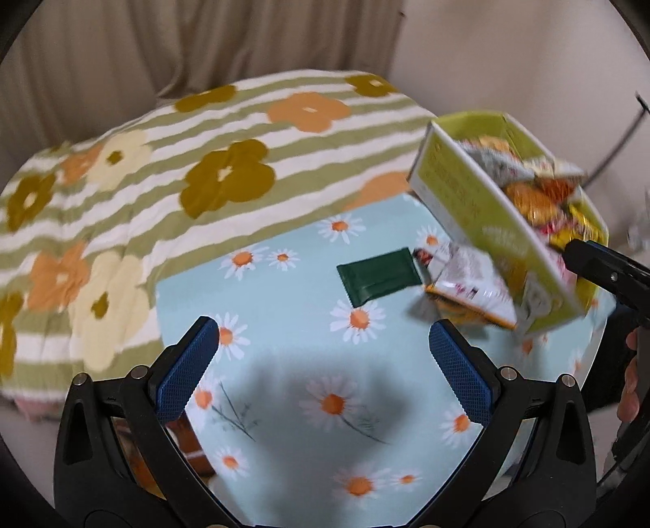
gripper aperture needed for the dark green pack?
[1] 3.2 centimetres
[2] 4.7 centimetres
2
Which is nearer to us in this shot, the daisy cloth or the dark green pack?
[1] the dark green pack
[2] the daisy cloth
2
